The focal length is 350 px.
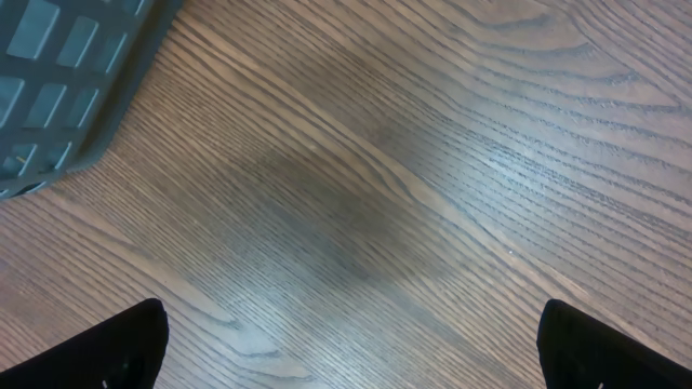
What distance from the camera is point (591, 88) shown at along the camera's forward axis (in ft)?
0.696

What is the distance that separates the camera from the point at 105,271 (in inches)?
10.49

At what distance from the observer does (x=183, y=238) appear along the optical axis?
0.255m

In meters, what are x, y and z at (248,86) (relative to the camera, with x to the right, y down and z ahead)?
(-0.067, -0.073, 0.235)

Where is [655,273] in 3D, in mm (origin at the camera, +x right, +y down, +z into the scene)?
(196, 50, 222)

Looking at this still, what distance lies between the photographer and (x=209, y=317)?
261mm

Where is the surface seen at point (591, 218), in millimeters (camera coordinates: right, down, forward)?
(155, 15, 222)

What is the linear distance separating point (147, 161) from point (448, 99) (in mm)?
212

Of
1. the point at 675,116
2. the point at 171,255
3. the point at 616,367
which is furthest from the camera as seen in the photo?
the point at 171,255

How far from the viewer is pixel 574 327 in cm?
8.0

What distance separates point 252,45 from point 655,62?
0.248 meters

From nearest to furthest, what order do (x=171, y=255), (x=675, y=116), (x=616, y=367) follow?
(x=616, y=367) → (x=675, y=116) → (x=171, y=255)

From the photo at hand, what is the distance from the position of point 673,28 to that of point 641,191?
9.6 cm

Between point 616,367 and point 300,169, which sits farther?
point 300,169

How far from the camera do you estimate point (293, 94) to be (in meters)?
0.232

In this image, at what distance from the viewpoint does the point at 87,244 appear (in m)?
0.265

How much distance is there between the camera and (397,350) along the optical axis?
0.813 feet

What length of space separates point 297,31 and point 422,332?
219mm

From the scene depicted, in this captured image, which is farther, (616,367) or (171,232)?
(171,232)

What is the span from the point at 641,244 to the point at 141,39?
335mm

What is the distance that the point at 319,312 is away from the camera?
0.251 meters

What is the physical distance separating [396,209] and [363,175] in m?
0.031
